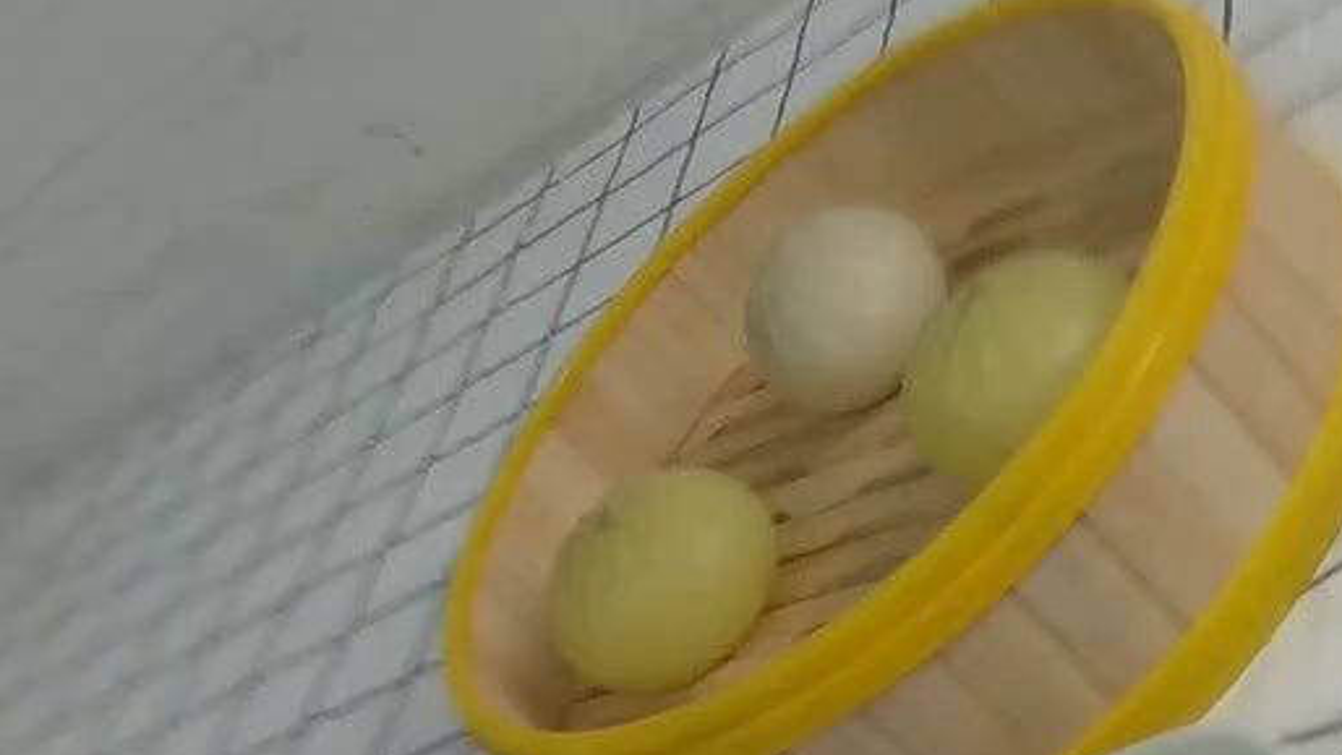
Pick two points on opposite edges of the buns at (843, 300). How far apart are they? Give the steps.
True span ≈ 4.7 cm
Opposite edges: (784, 399), (895, 213)
Apparent span = √((895 − 784)² + (399 − 213)²) = 217 px
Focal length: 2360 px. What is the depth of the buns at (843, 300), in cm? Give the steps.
Distance = focal length × true span ÷ apparent span = 2360 × 4.7 ÷ 217 = 51.1 cm
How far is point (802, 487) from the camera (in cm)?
51.7
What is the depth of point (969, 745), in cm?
41.8
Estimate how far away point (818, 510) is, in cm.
50.6
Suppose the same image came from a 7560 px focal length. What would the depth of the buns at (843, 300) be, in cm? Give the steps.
Distance = focal length × true span ÷ apparent span = 7560 × 4.7 ÷ 217 = 163.7 cm
